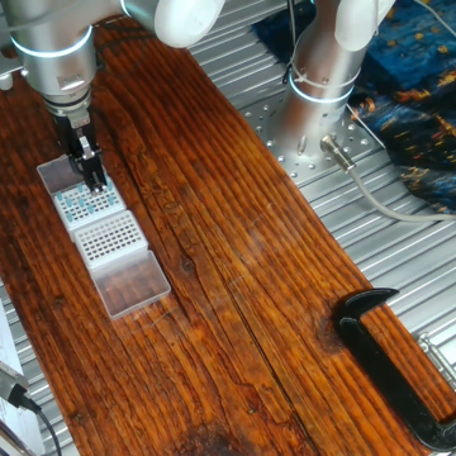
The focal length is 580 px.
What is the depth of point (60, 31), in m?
0.683
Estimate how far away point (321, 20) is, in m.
0.976
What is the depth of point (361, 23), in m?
0.942
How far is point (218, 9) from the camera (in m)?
0.684
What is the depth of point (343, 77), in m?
1.059
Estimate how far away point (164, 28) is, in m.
0.655
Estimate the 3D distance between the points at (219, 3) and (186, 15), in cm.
5.3
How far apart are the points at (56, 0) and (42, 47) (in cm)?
6.8
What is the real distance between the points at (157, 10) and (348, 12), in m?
0.402
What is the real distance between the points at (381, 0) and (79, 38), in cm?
50.6
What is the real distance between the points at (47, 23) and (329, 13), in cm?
49.0
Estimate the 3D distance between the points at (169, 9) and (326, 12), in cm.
41.2
